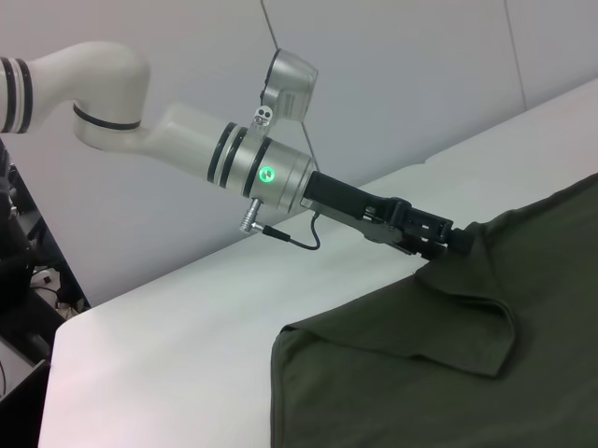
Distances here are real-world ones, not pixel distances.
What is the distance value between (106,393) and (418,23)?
2.413 ft

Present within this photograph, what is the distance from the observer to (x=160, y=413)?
54.1 cm

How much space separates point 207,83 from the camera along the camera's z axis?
0.86 m

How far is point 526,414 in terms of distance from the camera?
0.38 metres

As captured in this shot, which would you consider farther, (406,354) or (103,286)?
(103,286)

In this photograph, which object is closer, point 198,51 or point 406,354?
point 406,354

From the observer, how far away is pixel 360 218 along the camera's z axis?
573 mm

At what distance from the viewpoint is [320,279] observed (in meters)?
0.69

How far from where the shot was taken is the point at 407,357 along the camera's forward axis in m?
0.49

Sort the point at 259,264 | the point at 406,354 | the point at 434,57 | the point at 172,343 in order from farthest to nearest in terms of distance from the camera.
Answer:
1. the point at 434,57
2. the point at 259,264
3. the point at 172,343
4. the point at 406,354

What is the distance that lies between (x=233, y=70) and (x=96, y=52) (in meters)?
0.37

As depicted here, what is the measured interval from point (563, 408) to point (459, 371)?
0.09 m

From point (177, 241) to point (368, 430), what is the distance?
0.56 metres

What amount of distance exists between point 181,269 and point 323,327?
1.237 feet

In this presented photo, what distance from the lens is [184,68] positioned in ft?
2.76

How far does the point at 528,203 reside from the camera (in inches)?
27.29

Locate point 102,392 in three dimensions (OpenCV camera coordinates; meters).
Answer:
(-0.217, 0.180, 0.612)

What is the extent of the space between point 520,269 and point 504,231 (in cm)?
9.3

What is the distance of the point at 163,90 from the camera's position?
0.84 m

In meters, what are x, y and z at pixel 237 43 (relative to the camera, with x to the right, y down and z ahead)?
(-0.101, -0.274, 0.857)

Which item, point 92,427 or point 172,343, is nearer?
point 92,427

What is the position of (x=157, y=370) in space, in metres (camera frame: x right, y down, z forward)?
(-0.160, 0.158, 0.618)

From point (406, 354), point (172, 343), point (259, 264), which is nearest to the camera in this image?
point (406, 354)
